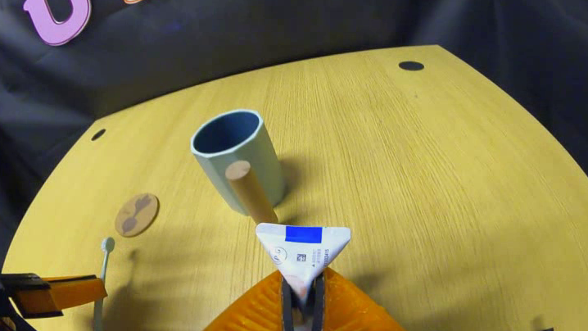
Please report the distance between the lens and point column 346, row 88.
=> 45.2 centimeters
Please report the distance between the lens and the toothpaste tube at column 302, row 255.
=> 13.0 centimeters
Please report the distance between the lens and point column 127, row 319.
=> 20.2 centimeters
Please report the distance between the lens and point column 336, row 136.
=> 35.6 centimeters
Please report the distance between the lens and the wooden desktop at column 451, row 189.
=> 24.4 centimeters
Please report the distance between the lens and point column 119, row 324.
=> 19.6 centimeters
